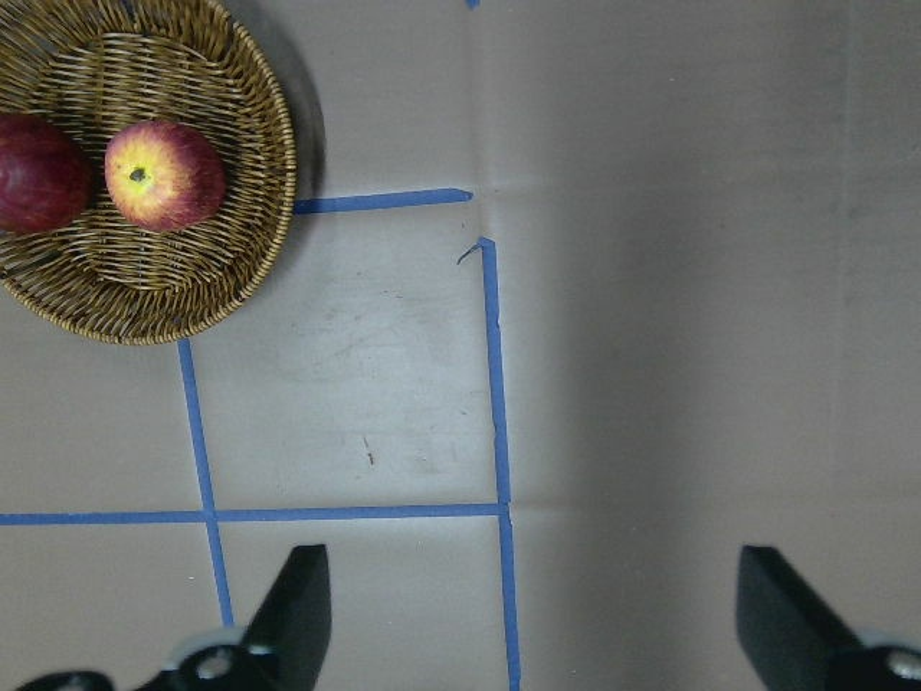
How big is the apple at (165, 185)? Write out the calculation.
True span ≈ 6.8 cm
Edge pixels: (165, 121), (165, 231)
Span in pixels = 231 - 121 = 110 px
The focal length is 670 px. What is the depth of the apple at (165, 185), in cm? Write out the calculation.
Depth = focal length * true span / span in pixels = 670 * 6.8 / 110 = 41.4 cm
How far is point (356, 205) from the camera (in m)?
0.47
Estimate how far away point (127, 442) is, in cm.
53.0
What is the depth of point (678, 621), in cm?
51.6
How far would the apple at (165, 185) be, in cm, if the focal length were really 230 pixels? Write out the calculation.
Depth = focal length * true span / span in pixels = 230 * 6.8 / 110 = 14.2 cm
